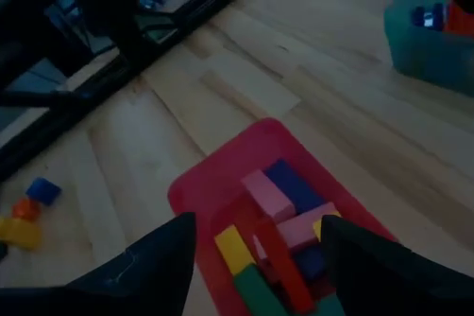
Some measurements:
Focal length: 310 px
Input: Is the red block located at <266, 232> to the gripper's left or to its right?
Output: right
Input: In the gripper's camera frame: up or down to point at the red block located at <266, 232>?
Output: down
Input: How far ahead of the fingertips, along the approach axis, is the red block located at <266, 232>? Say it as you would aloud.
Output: four inches
